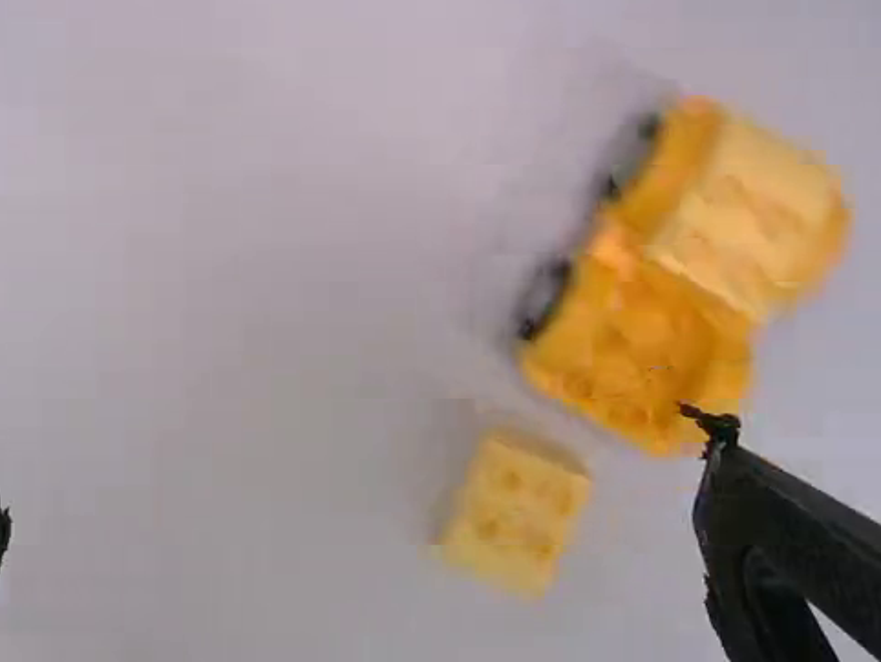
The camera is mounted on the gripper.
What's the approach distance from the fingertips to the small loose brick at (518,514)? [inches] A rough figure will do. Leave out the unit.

3

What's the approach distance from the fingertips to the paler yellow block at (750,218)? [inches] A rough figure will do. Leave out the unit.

4

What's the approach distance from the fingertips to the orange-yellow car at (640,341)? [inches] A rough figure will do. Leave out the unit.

4

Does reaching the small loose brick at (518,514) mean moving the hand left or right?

right

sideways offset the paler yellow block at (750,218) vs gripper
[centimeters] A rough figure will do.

10 to the right

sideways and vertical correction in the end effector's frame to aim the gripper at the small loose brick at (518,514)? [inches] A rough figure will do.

2 to the right / 4 down

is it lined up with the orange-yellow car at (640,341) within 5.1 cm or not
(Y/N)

N

